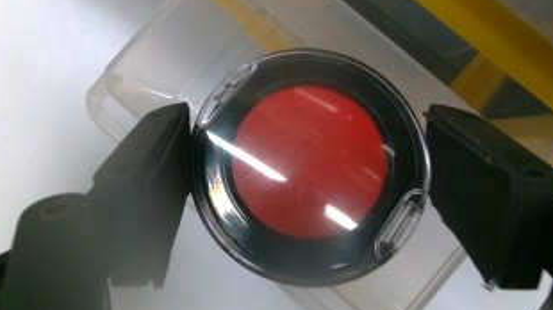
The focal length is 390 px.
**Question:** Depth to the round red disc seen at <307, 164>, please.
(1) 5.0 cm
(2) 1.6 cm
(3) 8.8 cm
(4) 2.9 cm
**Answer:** (3)

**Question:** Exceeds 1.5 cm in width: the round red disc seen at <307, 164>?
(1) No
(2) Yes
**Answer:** (2)

